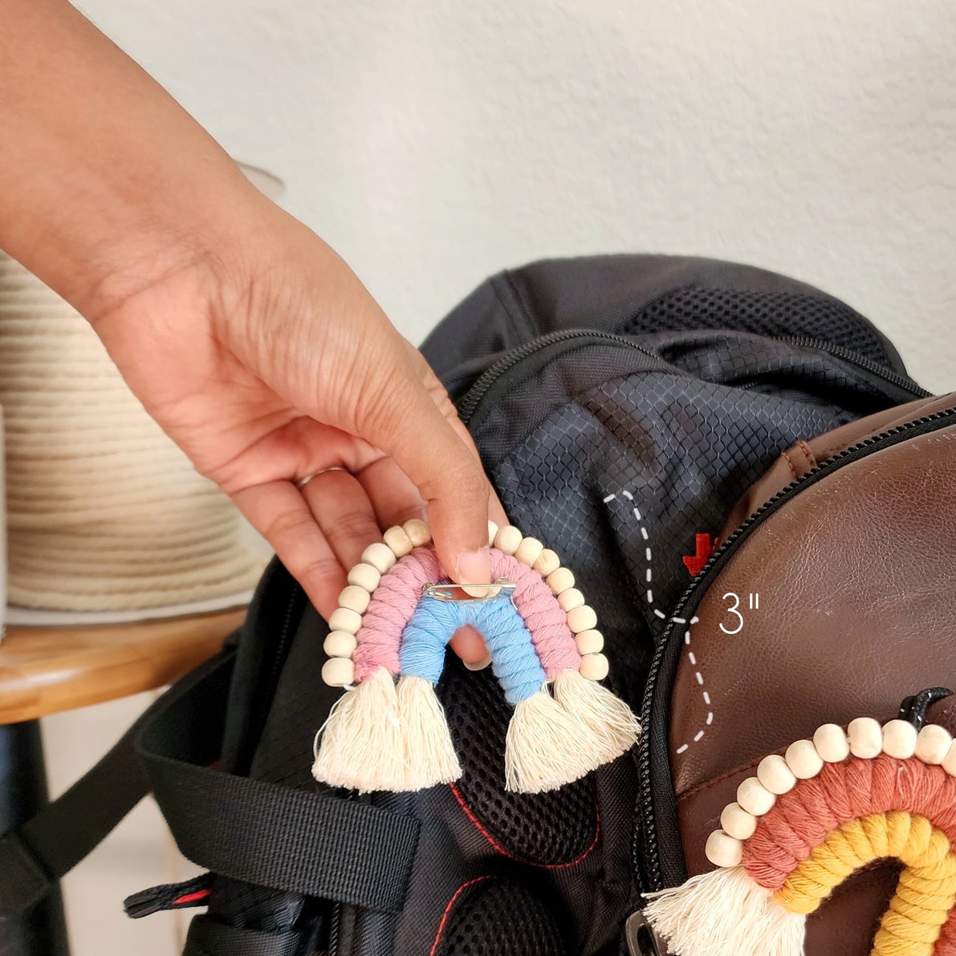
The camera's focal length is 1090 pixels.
In this picture, how far from the camera is the macrame rainbow keychain @ (927, 912)? Answer in a sentence. -> The macrame rainbow keychain @ (927, 912) has a depth from the camera of 10.2 in.
Distance of the black webbing strap @ (268, 813) from the lens? Answer in a sentence. -> The estimated depth of the black webbing strap @ (268, 813) from the camera is 11.3 in.
How far back from the lens is the point at (334, 943)? Answer in a sentence. -> From the look of it, the point at (334, 943) is 11.6 in from the camera.
I want to know how far the point at (853, 929) is from the camera. Answer in a sentence. -> The range from the camera to the point at (853, 929) is 10.9 in.
